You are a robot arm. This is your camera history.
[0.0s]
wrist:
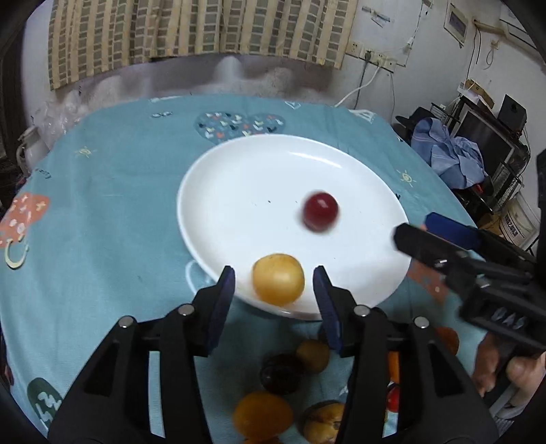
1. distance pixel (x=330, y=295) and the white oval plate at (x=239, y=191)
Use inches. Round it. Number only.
7
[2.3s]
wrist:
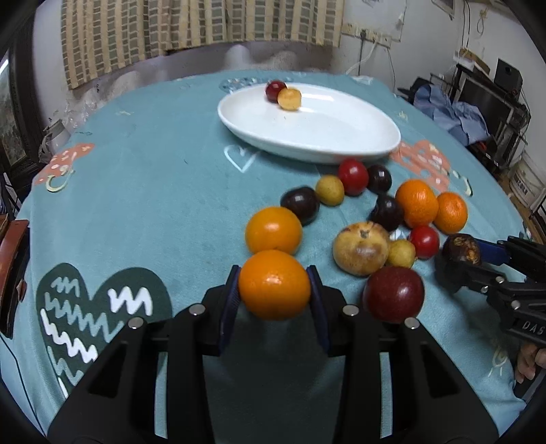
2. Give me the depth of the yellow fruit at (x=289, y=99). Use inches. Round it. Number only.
11
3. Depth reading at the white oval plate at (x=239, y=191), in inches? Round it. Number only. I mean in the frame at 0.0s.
9
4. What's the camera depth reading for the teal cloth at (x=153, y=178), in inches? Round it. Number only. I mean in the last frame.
8
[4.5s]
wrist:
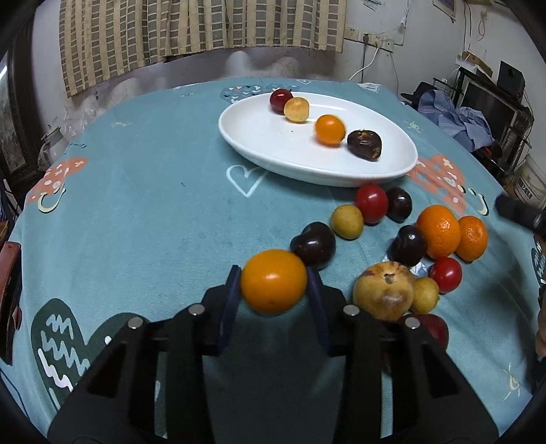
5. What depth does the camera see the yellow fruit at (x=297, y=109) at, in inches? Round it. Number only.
11
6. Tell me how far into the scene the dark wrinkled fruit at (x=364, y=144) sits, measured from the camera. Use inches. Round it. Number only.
9
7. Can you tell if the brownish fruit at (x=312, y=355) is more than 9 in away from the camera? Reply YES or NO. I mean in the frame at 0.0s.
NO
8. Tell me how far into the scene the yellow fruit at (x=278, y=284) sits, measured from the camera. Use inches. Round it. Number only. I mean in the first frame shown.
5
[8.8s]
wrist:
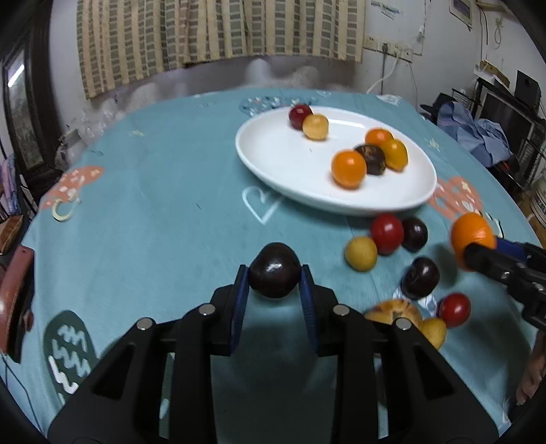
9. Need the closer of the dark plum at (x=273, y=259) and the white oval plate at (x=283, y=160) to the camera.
dark plum
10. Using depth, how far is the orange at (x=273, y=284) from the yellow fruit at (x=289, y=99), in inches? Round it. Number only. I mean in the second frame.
12
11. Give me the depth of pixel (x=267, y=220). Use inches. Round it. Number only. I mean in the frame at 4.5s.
7
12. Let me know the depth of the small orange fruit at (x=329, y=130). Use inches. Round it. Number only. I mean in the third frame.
9
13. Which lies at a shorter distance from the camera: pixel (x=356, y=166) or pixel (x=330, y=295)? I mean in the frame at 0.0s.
pixel (x=330, y=295)
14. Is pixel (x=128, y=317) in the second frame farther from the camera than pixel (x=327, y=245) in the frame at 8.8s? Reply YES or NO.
NO
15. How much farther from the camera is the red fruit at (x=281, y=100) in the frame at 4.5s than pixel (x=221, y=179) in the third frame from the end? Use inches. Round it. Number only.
4
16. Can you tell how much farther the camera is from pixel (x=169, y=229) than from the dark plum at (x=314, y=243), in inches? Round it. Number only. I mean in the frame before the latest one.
1
